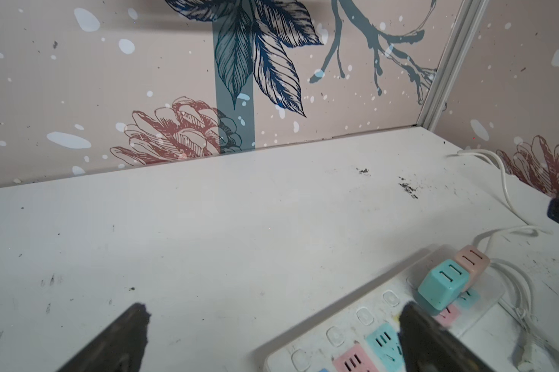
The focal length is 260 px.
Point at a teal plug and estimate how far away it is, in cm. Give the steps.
Pixel: (447, 279)
Edges: (427, 300), (460, 266)
Span in pixels = √((460 − 427)² + (300 − 266)²) = 47 px
Real span ≈ 4.9 cm
Depth = focal length × real span / span in pixels = 260 × 4.9 / 47 = 27.1 cm
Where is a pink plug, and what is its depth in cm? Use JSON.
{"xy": [470, 258], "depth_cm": 28.7}
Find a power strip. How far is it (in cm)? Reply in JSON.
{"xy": [320, 369], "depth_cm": 23.2}
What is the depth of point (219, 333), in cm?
27.8
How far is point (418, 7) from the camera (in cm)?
62.6
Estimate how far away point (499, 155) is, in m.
0.654
